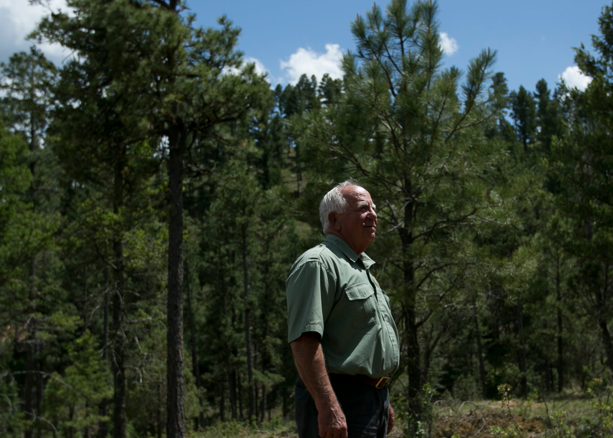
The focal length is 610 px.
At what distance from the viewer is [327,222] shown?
322cm

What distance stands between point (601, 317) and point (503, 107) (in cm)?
1065

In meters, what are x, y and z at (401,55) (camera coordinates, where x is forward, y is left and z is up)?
(8.98, -1.41, 2.36)

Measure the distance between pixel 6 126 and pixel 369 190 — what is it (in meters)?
10.2

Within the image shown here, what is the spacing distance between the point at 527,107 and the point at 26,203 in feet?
168

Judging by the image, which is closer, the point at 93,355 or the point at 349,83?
the point at 349,83

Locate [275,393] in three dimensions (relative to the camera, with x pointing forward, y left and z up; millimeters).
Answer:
(38370, 1931, -11133)

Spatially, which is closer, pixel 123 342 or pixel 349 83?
pixel 349 83

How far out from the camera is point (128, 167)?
12.3m

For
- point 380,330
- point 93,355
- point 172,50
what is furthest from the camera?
point 93,355

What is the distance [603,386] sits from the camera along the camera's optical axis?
334 inches

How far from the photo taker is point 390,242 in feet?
27.6

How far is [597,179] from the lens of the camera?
38.8ft

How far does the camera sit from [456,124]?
8494 mm

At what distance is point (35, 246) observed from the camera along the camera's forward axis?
1448 cm

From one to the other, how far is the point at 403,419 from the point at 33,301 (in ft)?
49.6

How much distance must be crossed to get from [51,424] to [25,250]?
4.03 metres

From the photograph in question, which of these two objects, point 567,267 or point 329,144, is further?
point 567,267

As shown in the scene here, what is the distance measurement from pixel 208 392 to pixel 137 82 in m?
29.3

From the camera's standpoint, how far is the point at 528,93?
5996cm

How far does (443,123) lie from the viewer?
850cm

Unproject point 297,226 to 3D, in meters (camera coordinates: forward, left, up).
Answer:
(28.11, 0.33, -0.38)

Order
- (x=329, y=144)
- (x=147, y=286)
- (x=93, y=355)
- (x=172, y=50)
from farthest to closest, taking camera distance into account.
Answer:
(x=147, y=286) > (x=93, y=355) > (x=172, y=50) > (x=329, y=144)
